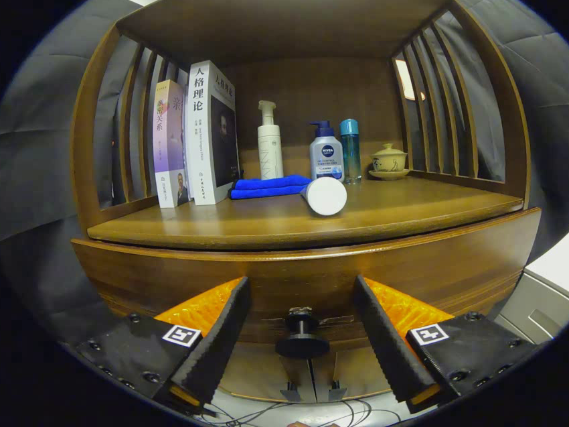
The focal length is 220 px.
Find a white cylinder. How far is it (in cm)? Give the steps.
Location: (325, 194)
Edges: (310, 207), (342, 183)
Apparent size = sqrt((342 - 310)**2 + (207 - 183)**2) = 40 px
Real size ~ 3.8 cm
Distance from the camera = focal length * real size / apparent size = 220 * 3.8 / 40 = 20.9 cm
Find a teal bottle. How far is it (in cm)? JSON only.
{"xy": [349, 133], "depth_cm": 39.0}
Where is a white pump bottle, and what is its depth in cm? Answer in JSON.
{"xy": [269, 131], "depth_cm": 38.6}
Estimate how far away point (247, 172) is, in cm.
48.8
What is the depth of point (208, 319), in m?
0.08
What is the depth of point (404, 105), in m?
0.44
